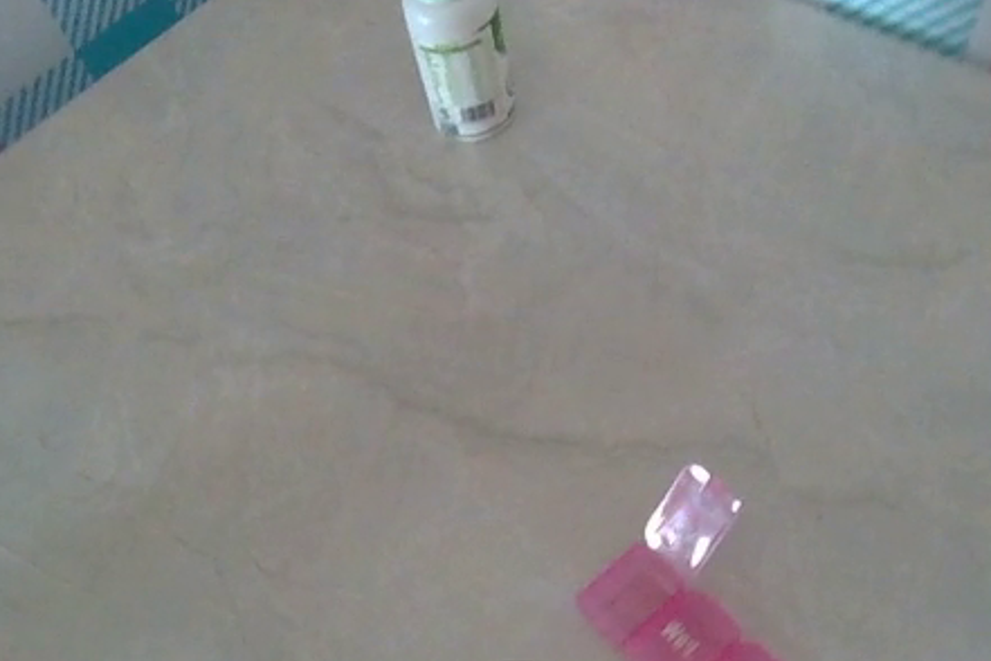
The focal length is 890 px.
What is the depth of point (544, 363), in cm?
43.6
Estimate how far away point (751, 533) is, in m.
0.38
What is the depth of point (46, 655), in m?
0.41
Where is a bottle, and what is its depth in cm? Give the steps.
Location: (452, 3)
Edge pixels: (411, 40), (499, 23)
Span in the image = √((499 - 411)² + (40 - 23)²) = 90 px
Physical span ≈ 4.8 cm
Distance = focal length · physical span / span in the image = 890 · 4.8 / 90 = 47.5 cm
